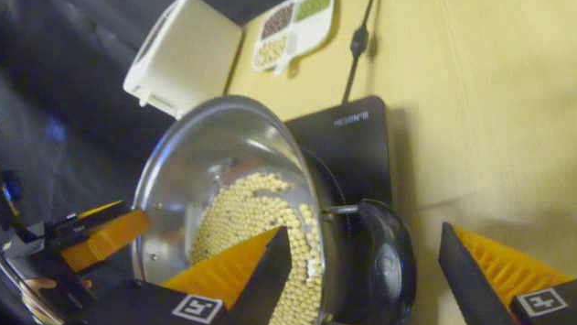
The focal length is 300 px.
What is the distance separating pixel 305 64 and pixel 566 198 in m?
0.373

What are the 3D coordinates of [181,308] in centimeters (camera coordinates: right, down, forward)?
(-3.9, 5.7, 8.3)

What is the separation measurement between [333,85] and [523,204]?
0.267 m

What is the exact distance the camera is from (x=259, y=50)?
47.6 cm

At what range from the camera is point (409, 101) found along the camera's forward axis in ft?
0.895

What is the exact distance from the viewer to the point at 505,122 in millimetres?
197

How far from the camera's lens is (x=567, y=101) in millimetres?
156

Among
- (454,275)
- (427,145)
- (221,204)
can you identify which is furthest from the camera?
(221,204)

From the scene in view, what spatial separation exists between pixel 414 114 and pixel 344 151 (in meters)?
0.088

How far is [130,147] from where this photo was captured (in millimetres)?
701

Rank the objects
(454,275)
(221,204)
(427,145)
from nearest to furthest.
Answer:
(454,275) < (427,145) < (221,204)

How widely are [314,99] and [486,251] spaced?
304 millimetres

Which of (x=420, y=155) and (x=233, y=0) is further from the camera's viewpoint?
(x=233, y=0)

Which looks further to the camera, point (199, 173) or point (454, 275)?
point (199, 173)

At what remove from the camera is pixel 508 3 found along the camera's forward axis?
0.206 m

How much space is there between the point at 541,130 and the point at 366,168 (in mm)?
155

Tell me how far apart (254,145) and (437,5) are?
0.938ft

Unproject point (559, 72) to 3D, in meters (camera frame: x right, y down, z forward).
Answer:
(0.234, -0.081, 0.163)

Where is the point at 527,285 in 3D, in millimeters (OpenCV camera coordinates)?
(82, 59, 74)

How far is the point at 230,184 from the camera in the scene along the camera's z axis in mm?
326

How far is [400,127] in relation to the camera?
10.72 inches

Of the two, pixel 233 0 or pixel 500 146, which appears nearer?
pixel 500 146

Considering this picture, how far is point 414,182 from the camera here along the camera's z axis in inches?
9.73
